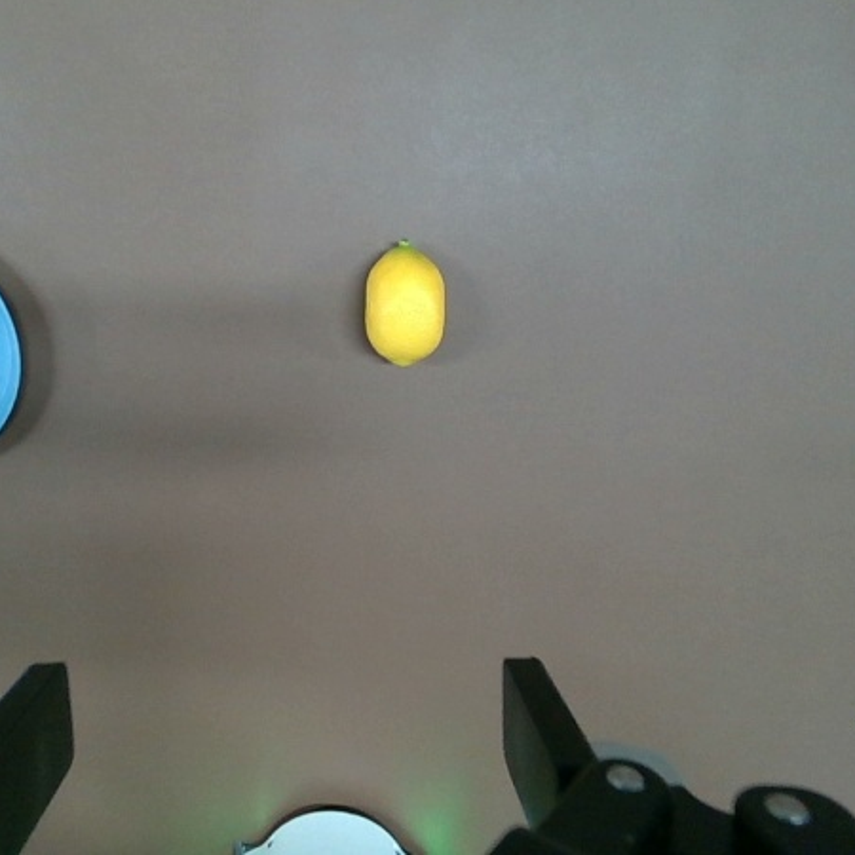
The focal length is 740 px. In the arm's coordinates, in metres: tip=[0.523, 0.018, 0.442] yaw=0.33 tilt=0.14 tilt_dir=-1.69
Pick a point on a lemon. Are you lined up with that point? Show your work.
Lemon: pixel (405, 293)
Where the gripper would land: (352, 343)
Gap right in the image ≈ 0.040 m
Gap up in the image ≈ 0.046 m
Image right, in the arm's axes = (cos(yaw), sin(yaw)) = (cos(0.33), sin(0.33)) = (0.946, 0.324)
Image up, in the arm's axes = (-sin(yaw), cos(yaw)) = (-0.324, 0.946)
Move = gap right * image right + gap up * image up = 0.040 * (0.946, 0.324) + 0.046 * (-0.324, 0.946) = (0.023, 0.056) m
Goal = tip + move = (0.523, 0.018) + (0.023, 0.056) = (0.546, 0.074) m
Distance to move = sqrt(0.023^2 + 0.056^2) = 0.061 m
Lined up (within 0.02 m)? 0.061 >= 0.02, so no
